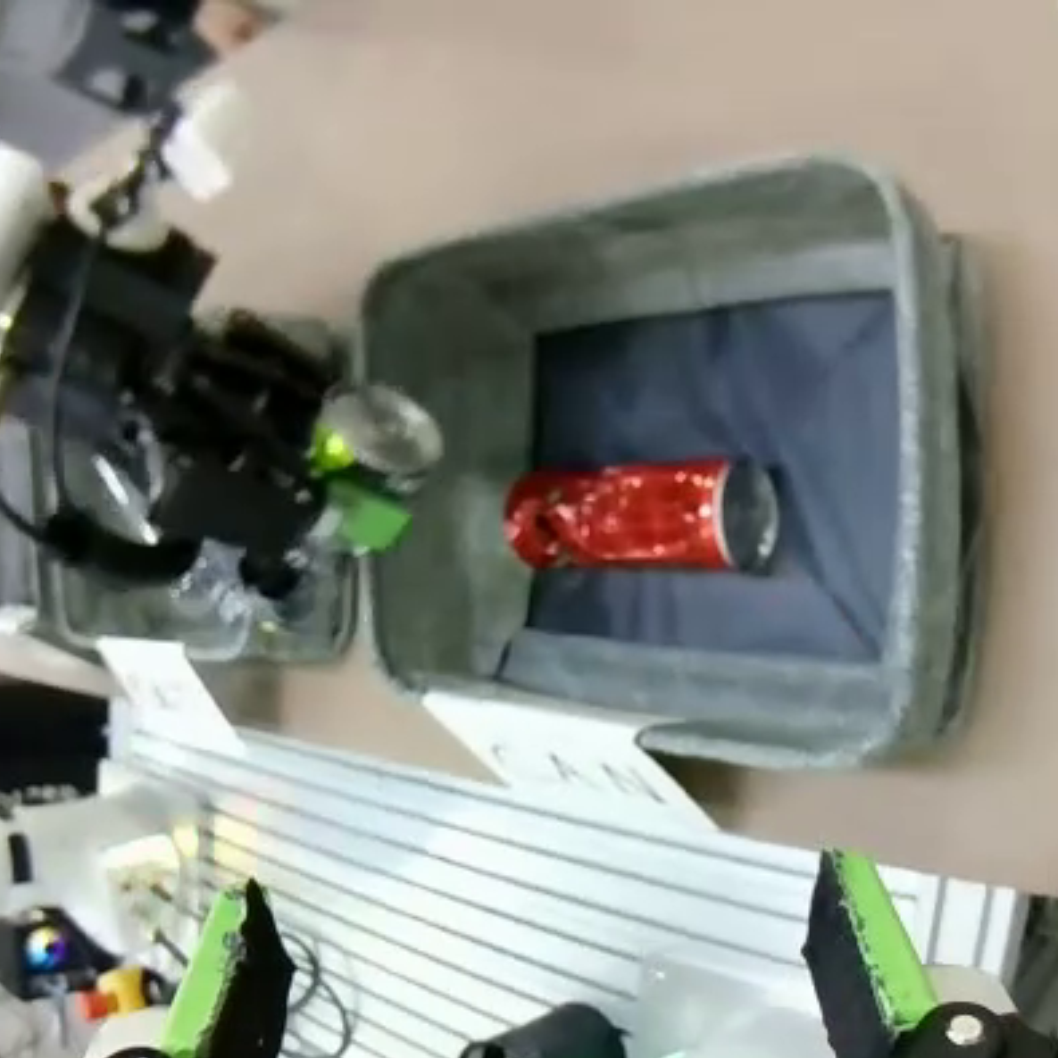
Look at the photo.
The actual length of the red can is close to 5.3in.
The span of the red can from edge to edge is 1.8in.
